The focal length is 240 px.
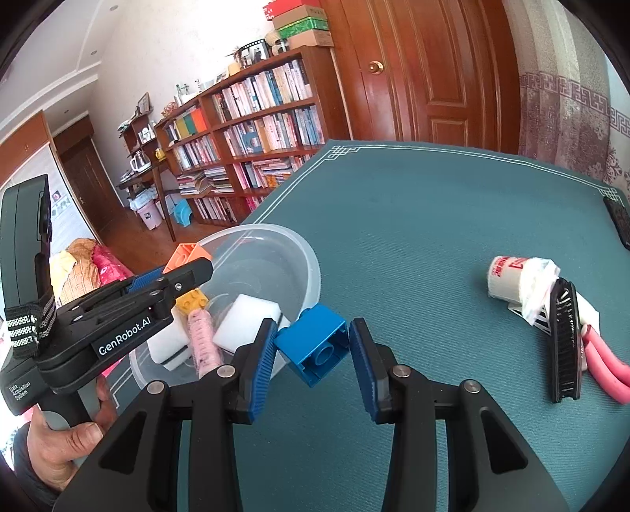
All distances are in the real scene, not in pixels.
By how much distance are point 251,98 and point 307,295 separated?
1324 mm

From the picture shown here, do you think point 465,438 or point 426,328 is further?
point 426,328

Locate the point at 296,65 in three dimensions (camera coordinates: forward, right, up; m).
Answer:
(0.840, -0.065, 0.910)

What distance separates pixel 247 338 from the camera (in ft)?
0.58

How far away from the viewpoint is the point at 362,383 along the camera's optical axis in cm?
8.0

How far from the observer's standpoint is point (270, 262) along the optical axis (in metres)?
0.27

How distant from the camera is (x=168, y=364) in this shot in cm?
19.3

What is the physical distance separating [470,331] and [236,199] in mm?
1749

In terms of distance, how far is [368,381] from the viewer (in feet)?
0.24

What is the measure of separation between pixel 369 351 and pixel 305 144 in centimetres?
124.5

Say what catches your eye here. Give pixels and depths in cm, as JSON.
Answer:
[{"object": "blue block", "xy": [312, 345], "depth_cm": 10.1}, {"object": "green table cover", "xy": [414, 220], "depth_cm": 27.2}, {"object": "white roll", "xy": [508, 277], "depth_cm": 14.2}]

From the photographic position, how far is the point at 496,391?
11.8 cm

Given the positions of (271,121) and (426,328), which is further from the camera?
(271,121)

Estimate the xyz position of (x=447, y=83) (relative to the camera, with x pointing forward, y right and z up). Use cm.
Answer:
(68.9, 57.9, 76.3)

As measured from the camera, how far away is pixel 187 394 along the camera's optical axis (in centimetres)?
6.6

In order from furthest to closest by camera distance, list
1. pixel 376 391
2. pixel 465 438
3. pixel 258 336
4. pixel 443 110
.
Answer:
pixel 443 110 → pixel 258 336 → pixel 376 391 → pixel 465 438

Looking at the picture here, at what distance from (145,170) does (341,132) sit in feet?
5.85

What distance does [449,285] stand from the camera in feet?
0.64
